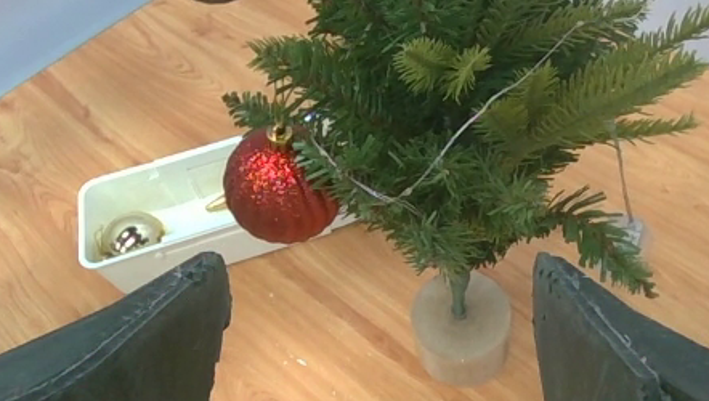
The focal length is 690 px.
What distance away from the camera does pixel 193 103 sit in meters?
0.765

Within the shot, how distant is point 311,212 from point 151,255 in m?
0.300

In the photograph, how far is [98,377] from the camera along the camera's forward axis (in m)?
0.091

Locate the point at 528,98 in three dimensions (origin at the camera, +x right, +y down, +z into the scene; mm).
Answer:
(69, -40, 266)

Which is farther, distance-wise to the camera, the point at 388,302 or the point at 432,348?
the point at 388,302

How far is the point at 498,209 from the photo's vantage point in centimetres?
28.8

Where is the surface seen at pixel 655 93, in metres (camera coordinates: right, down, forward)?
(0.108, -0.038, 0.239)

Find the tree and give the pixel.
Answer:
(470,48)

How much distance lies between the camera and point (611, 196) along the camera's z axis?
1.972 feet

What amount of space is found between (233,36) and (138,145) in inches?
7.23

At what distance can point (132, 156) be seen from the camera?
73.0 cm

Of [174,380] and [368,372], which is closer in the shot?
[174,380]

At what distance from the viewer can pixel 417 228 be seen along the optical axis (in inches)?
11.18

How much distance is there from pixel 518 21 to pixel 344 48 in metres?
0.076

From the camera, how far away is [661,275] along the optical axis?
546 millimetres

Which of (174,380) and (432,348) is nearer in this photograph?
(174,380)

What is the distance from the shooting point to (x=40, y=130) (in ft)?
2.547

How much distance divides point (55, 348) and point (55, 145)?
2.372 ft
